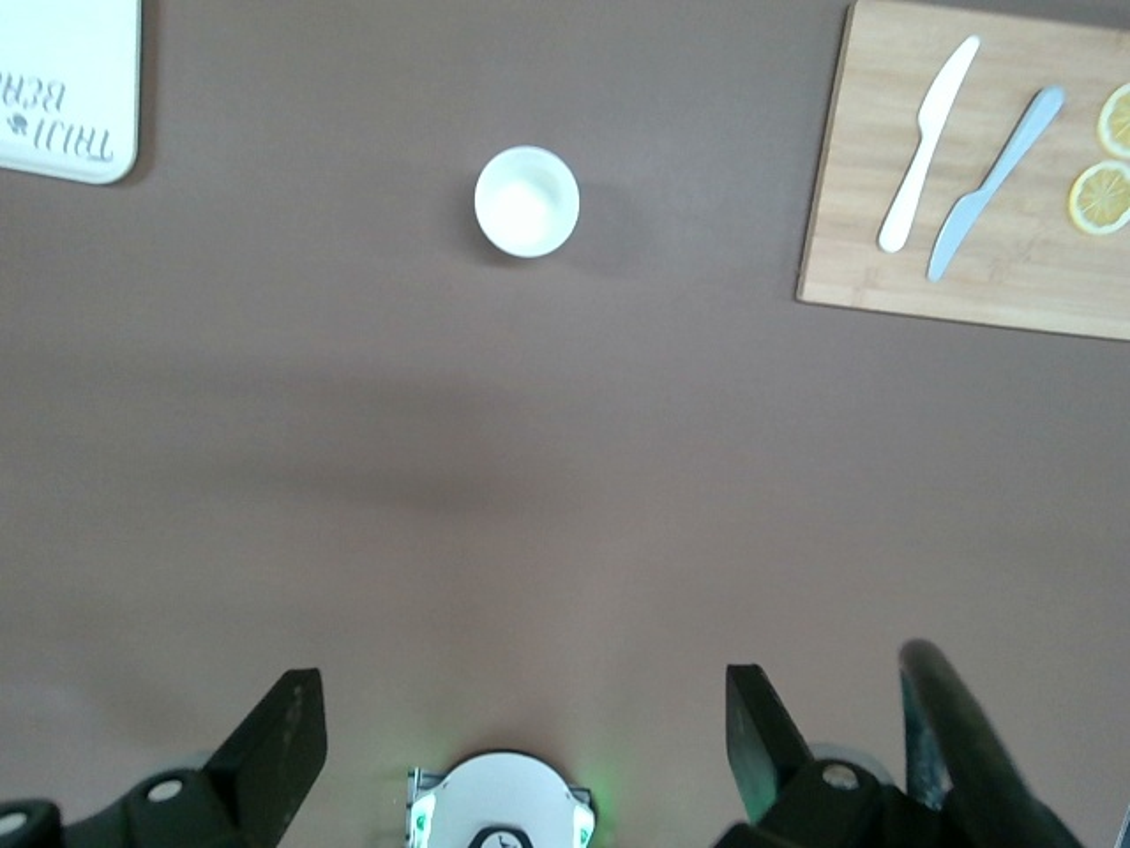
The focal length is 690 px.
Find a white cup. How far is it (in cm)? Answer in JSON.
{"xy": [527, 195], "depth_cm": 52.6}
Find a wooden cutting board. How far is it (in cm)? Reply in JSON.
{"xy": [1026, 269], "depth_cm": 58.5}
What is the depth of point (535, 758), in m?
0.697
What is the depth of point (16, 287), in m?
0.582
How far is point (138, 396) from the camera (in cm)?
60.5
